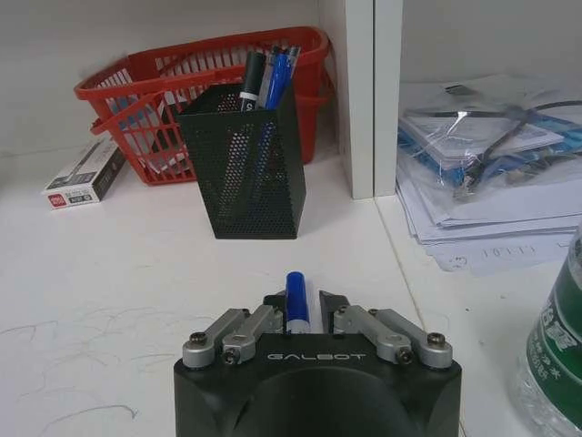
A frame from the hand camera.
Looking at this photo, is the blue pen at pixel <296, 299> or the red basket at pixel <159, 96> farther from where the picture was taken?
the red basket
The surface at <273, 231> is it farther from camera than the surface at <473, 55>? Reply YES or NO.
NO
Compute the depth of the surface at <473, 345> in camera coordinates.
19.7 centimeters
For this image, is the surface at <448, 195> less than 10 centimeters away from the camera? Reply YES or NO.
NO
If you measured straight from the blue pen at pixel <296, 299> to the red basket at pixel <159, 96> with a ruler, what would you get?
22.4 centimeters
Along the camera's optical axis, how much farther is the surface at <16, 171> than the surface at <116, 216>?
13.3 centimeters
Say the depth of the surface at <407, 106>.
41.5 centimeters
